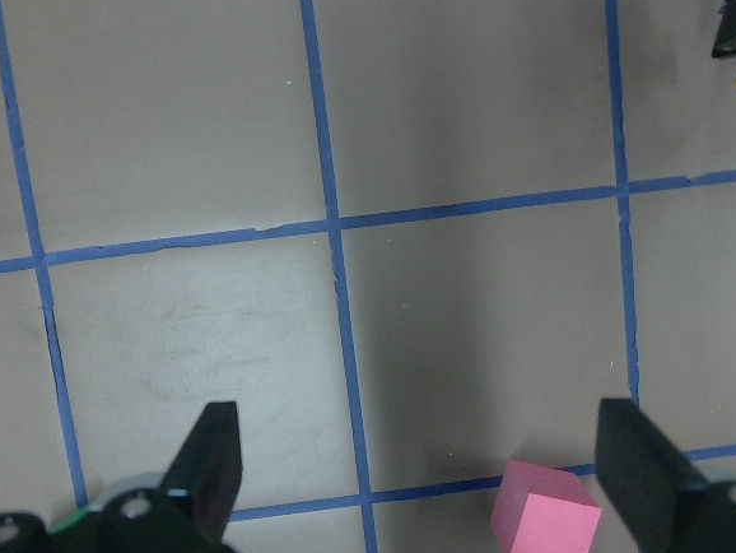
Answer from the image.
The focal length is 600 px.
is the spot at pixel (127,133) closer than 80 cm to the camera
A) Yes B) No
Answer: A)
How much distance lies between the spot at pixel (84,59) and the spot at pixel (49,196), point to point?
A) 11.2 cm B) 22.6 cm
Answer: A)
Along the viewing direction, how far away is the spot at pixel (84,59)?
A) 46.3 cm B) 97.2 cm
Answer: A)
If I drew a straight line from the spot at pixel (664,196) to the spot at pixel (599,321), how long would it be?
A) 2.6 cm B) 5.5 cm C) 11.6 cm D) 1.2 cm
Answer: C)
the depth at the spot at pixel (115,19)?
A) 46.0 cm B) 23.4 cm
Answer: A)
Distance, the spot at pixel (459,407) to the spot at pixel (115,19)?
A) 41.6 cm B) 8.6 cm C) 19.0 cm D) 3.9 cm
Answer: A)
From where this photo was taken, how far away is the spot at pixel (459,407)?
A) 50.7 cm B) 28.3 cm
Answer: A)
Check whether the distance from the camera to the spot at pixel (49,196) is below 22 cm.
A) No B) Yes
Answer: A)
